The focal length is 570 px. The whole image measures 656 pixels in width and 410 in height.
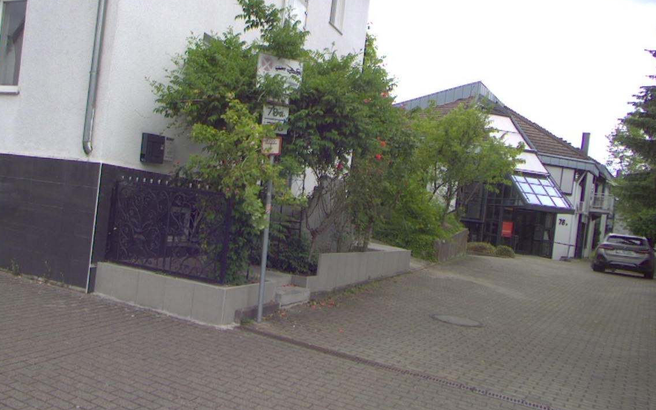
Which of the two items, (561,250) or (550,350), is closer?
(550,350)

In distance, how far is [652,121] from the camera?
70.0 ft

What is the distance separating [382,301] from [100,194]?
480 cm

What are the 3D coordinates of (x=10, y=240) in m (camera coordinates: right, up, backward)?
(-4.26, -0.46, -7.16)

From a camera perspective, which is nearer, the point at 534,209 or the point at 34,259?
the point at 34,259

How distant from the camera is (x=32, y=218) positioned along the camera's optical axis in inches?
277

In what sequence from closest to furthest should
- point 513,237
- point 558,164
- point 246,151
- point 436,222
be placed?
point 246,151 < point 436,222 < point 513,237 < point 558,164

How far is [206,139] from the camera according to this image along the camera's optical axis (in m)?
6.08

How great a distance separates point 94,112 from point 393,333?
4.55 metres

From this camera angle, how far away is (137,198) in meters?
7.20

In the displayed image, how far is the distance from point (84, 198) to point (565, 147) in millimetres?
32836

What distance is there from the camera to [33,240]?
7.03 metres

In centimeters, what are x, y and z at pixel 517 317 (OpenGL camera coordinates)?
(310, -180, -990)

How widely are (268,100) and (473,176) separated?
538 inches

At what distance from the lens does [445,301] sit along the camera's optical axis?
10.5 m

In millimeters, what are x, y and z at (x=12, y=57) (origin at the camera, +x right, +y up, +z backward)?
(-4776, 2159, -8161)

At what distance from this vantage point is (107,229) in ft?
22.3

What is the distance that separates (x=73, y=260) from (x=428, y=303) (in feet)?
19.7

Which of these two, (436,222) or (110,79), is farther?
(436,222)

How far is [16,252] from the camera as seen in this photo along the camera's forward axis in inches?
280

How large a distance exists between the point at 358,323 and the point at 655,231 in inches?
1015

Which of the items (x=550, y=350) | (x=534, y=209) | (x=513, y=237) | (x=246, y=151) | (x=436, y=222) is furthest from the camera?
(x=513, y=237)

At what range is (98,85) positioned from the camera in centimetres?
673
